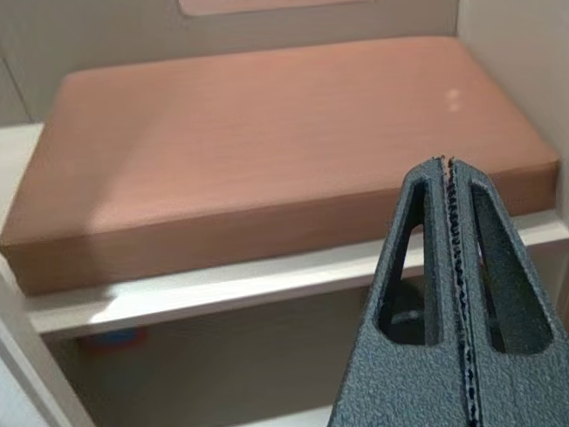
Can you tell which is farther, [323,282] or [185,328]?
[185,328]

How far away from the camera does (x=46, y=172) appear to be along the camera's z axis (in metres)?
0.770

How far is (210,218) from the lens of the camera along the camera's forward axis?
0.682 metres

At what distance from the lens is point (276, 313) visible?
1.107m

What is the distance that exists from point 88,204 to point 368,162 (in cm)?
33.4

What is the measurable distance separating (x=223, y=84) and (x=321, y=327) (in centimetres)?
46.8

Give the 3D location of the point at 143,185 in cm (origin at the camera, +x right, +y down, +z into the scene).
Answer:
(-16.5, -3.4, 72.4)

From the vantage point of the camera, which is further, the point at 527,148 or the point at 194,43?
the point at 194,43

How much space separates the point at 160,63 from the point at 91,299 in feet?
1.473

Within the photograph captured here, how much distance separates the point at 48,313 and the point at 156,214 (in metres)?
0.171

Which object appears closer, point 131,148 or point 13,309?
point 13,309

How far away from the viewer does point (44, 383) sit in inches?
24.57

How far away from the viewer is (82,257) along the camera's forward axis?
27.64 inches

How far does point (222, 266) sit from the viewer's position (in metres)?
0.727

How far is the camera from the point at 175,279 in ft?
2.367

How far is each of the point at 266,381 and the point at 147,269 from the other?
0.376m

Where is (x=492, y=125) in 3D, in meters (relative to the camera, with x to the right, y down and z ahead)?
(0.290, -0.123, 0.748)

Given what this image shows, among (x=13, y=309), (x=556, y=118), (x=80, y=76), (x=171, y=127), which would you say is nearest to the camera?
(x=13, y=309)

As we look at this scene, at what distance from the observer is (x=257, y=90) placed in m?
0.892

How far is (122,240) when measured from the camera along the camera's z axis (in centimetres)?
69.1

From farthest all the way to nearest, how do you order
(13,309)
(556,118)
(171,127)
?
(171,127) > (556,118) > (13,309)

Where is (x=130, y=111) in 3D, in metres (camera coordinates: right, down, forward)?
(-0.216, -0.149, 0.871)

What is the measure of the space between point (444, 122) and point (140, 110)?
44.3 cm
